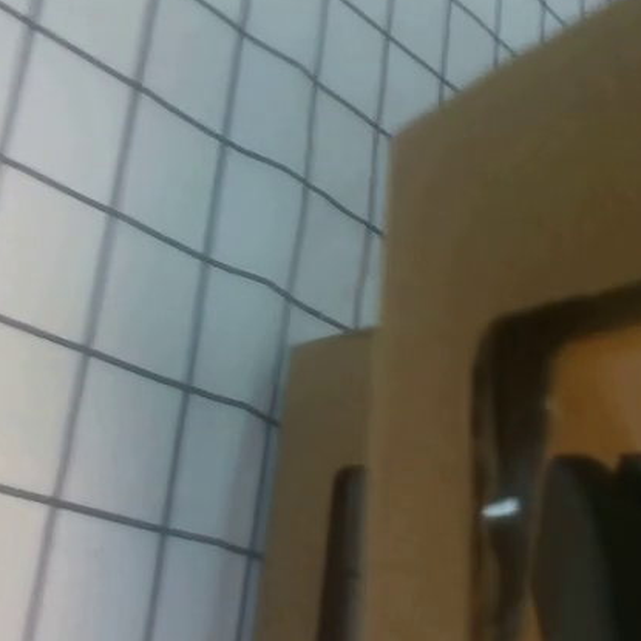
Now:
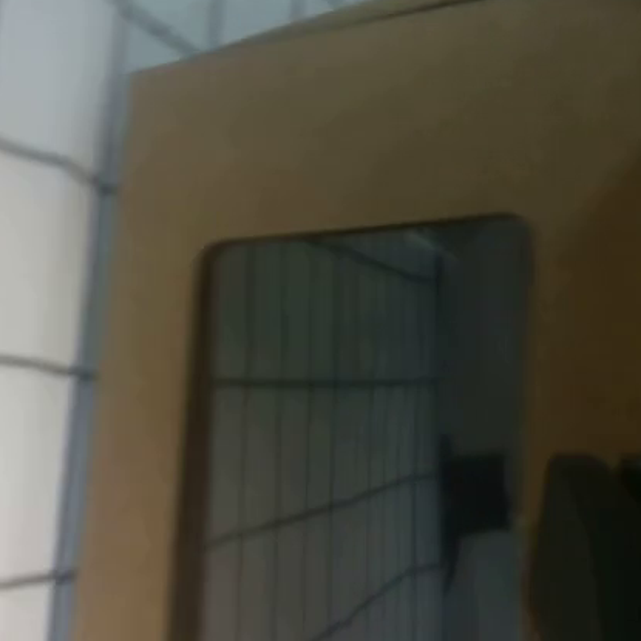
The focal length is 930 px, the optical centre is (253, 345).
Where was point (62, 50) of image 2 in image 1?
[246, 330]
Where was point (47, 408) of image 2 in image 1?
[213, 582]
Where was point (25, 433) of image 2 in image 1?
[197, 599]
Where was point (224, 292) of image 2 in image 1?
[343, 507]
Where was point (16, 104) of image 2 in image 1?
[212, 367]
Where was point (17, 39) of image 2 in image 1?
[217, 324]
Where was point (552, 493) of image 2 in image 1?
on the gripper
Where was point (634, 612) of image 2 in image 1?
on the gripper
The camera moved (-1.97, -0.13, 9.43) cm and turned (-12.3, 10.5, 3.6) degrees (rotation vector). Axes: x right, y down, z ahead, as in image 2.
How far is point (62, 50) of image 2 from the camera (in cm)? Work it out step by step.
Same point in image 1: (246, 330)
Lens distortion: small
Without the rotation = (246, 330) rotated by (12.3, -10.5, -3.6) degrees = (63, 130)
Parallax in y = 130 - 50 = 80 px
Pixels from centre = 130 - 345 = -215 px
Depth = (focal length * move down - pixels from centre * move ahead) / parallax = (930 * (-0.13) - (-215) * 9.43) / 80 = (-120.9 - (-2027.45)) / 80 = 1906.55 / 80 = 23.8 cm
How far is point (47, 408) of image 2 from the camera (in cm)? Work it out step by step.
Same point in image 1: (213, 582)
Lens distortion: small
Without the rotation = (213, 582) rotated by (12.3, -10.5, -3.6) degrees = (51, 387)
Parallax in y = 387 - 408 = -21 px
Pixels from centre = 387 - 345 = 42 px
Depth = (focal length * move down - pixels from centre * move ahead) / parallax = (930 * (-0.13) - 42 * 9.43) / (-21) = (-120.9 - 396.06) / (-21) = -516.96 / (-21) = 24.6 cm
